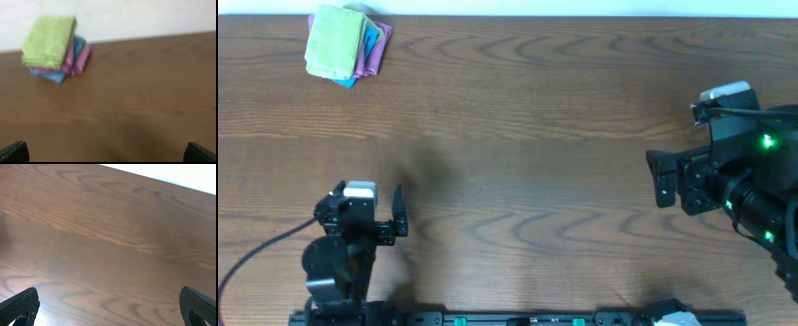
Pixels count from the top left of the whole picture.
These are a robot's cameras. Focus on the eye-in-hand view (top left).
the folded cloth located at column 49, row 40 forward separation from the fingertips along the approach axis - 35.6 centimetres
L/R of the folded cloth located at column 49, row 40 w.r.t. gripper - left
